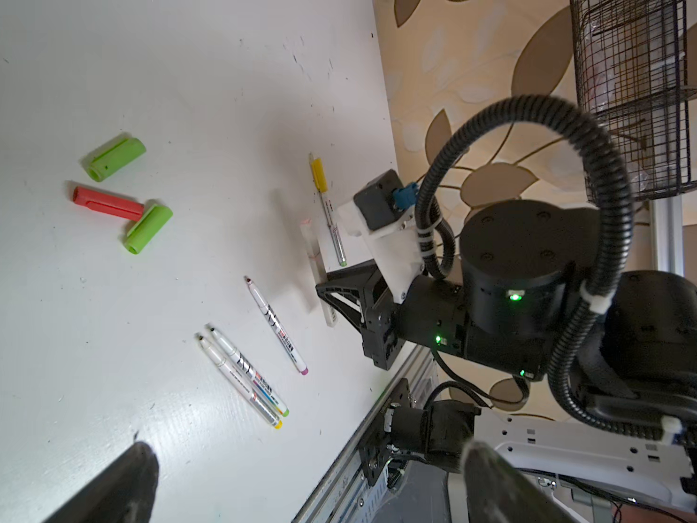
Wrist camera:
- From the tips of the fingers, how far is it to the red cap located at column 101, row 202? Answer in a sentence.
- The separation between the fingertips and the red cap located at column 101, row 202 measures 0.200m.
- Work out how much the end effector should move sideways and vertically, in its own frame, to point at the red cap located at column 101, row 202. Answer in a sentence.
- To center the red cap located at column 101, row 202 on the tool axis, the gripper moves 0.136m to the left and 0.038m up.
